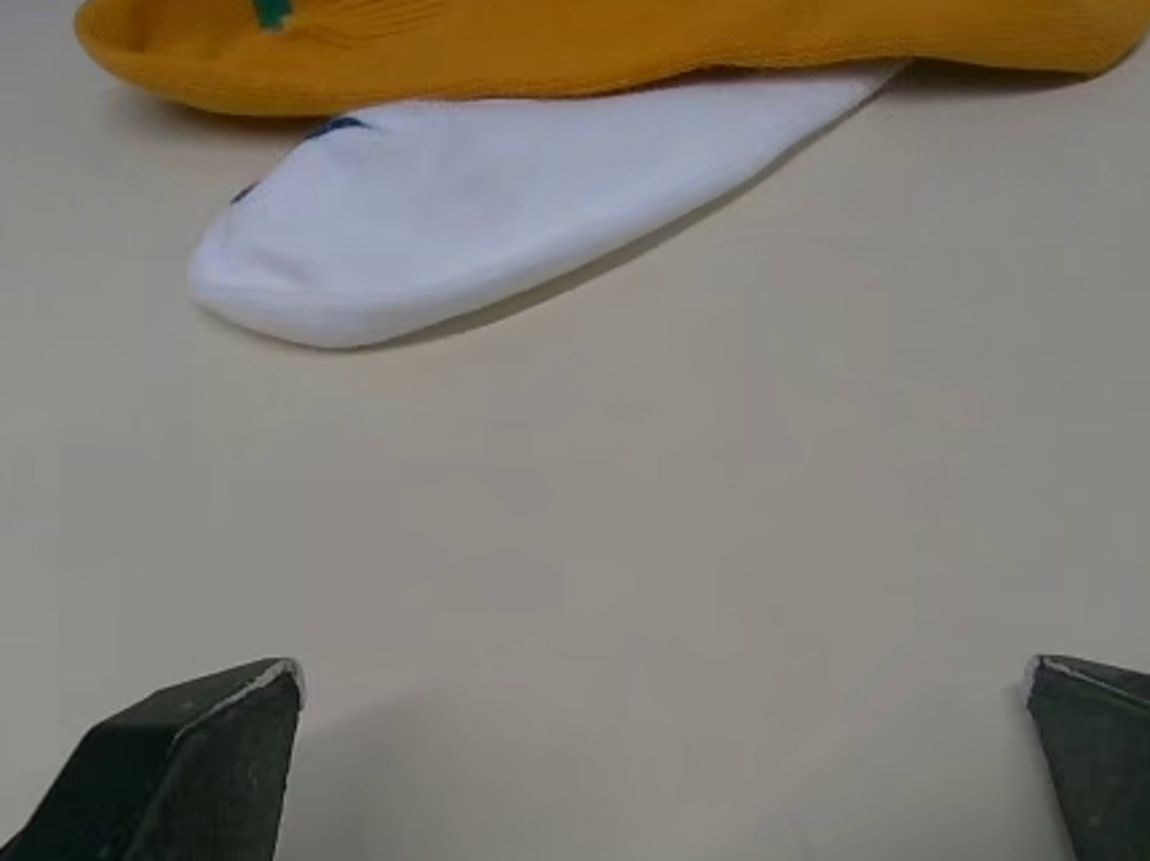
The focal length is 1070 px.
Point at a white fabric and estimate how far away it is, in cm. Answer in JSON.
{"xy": [407, 217], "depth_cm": 17.2}
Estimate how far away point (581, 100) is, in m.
0.20
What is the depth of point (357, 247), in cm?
17.0
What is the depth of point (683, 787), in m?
0.10
